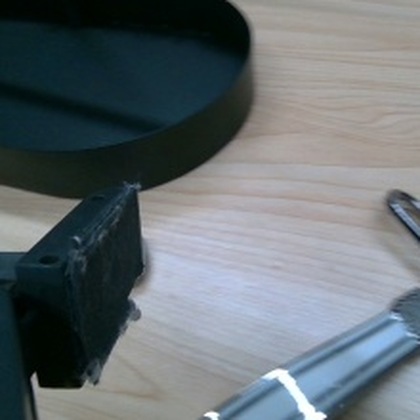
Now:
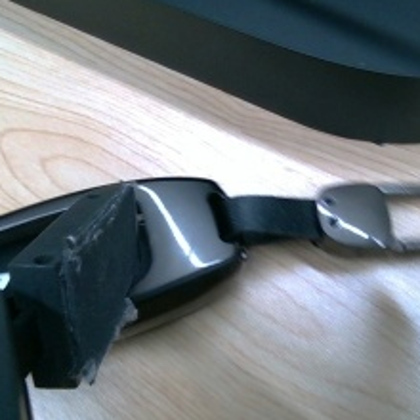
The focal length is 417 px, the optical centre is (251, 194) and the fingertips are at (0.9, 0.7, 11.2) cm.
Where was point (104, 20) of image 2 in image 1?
out of view
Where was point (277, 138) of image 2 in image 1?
[31, 210]
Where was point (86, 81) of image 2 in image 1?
out of view
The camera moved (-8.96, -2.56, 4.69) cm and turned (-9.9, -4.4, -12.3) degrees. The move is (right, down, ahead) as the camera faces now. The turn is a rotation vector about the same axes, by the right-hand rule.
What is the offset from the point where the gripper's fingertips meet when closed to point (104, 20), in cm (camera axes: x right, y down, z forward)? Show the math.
Same point in image 1: out of view, so can't triangulate
Estimated depth ≈ 15.5 cm
Right of the camera = (x − centre x) × depth ÷ focal length = (104 − 251) × 15.5 ÷ 417 = -5.5 cm
Down from the camera = (y − centre y) × depth ÷ focal length = (20 − 194) × 15.5 ÷ 417 = -6.5 cm
Offset = (right, down, depth) − fingertips = (-5.5, -6.5, 15.5) − (0.9, 0.7, 11.2) = (-6.4, -7.2, 4.3) cm
Between the fingers? no
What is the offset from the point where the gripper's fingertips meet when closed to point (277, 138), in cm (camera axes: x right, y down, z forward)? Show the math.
Same point in image 1: (31, 210)
Lens distortion: small
Without the rotation = (31, 210) rotated by (9.9, 4.4, 12.3) degrees = (76, 96)
Parallax in x = 76 − 277 = -201 px
Pixels from centre = 76 − 251 = -175 px
Depth = (focal length × move right − pixels from centre × move ahead) ÷ parallax = (417 × (-8.96) − (-175) × 4.69) ÷ (-201) = (-3736.32 − (-820.75)) ÷ (-201) = -2915.57 ÷ (-201) = 14.5 cm
Right of the camera = (x − centre x) × depth ÷ focal length = (277 − 251) × 14.5 ÷ 417 = 0.9 cm
Down from the camera = (y − centre y) × depth ÷ focal length = (138 − 194) × 14.5 ÷ 417 = -1.9 cm
Offset = (right, down, depth) − fingertips = (0.9, -1.9, 14.5) − (0.9, 0.7, 11.2) = (0.0, -2.6, 3.3) cm
Between the fingers? no
